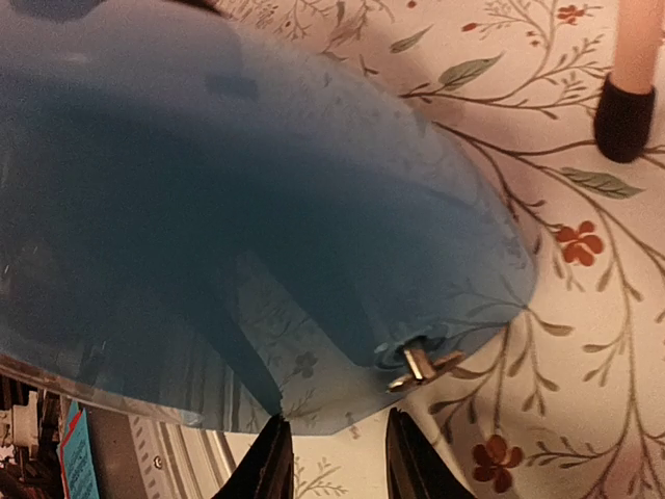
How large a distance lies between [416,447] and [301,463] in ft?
0.282

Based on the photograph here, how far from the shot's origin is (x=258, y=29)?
290 millimetres

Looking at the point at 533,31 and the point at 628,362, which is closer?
the point at 628,362

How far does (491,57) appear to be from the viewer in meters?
0.128

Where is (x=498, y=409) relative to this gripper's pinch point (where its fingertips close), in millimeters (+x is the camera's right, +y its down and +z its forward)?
(50, -2, 2)

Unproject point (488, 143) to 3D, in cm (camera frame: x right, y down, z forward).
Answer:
(5.8, -3.9, 12.1)

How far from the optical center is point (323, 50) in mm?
208

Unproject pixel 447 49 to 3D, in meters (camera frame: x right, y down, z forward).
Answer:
(0.054, -0.094, 0.145)

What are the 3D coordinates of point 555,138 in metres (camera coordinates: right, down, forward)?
(0.078, -0.038, 0.105)

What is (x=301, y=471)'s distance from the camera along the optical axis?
0.133 m

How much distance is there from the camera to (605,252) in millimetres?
86

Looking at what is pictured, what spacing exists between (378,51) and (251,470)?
0.640 ft

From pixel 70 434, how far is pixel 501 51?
628 millimetres

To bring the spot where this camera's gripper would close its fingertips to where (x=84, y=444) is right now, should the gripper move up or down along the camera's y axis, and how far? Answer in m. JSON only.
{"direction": "down", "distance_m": 0.191}

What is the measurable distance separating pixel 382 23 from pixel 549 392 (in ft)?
0.663

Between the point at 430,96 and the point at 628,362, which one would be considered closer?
the point at 628,362

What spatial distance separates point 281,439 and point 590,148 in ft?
0.432

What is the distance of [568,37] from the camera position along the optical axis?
4.18 inches

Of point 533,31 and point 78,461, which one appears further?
point 78,461

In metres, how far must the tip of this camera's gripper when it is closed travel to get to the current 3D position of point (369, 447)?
0.036

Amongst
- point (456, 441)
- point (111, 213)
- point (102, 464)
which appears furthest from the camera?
point (102, 464)

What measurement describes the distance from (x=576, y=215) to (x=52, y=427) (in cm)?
90.1

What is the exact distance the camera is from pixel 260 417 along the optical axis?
90mm

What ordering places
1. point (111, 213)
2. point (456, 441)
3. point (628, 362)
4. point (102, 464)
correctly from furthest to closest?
1. point (102, 464)
2. point (456, 441)
3. point (628, 362)
4. point (111, 213)

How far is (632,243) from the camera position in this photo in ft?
0.265

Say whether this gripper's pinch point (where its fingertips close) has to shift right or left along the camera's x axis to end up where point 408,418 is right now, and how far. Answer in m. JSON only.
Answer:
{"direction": "right", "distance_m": 0.018}

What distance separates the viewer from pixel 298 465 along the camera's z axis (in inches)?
5.30
